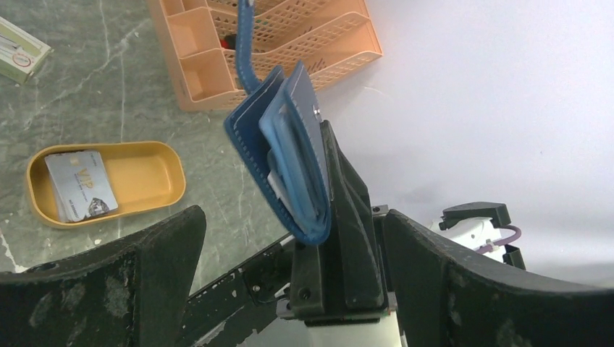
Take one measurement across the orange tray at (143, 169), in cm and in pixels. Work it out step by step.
Physical span ≈ 10.3 cm
Edge pixels: (98, 144), (112, 218)
Span in the image = √((112 - 98)² + (218 - 144)²) = 75 px
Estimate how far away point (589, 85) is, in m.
0.526
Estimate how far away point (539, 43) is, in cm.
54.3
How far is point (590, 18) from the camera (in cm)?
50.6
